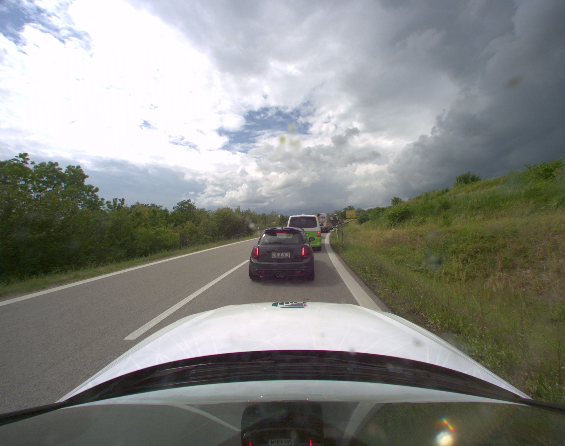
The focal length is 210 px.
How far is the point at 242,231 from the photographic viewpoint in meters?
31.1

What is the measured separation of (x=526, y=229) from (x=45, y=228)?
1825cm

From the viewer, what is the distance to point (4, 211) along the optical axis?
9.11 m

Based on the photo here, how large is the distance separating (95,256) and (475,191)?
30.3 m

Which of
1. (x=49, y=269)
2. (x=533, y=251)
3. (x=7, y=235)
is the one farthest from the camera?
(x=49, y=269)

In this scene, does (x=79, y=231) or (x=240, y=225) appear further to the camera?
(x=240, y=225)

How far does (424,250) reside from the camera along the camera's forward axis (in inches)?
312

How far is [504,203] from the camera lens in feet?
43.7

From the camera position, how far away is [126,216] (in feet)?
54.3

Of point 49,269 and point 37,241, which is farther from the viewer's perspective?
point 49,269

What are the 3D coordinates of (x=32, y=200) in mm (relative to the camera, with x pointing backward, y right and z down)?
(-10840, -13041, -1090)

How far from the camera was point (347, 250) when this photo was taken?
10.3 meters

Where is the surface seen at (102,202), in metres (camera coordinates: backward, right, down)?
(-18.33, -15.97, -1.67)

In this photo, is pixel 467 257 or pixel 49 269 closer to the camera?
pixel 467 257

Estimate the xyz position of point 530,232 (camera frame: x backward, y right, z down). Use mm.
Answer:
(-6319, 7302, 328)

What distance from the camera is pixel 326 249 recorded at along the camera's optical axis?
11763mm

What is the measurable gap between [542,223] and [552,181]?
11933 mm

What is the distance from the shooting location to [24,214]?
368 inches

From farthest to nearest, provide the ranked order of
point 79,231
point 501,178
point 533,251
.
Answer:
point 501,178
point 79,231
point 533,251

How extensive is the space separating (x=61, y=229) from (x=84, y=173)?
10092 mm

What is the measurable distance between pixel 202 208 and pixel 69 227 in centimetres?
7161

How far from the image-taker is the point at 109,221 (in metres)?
14.3

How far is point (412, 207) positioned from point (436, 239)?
15.3 metres
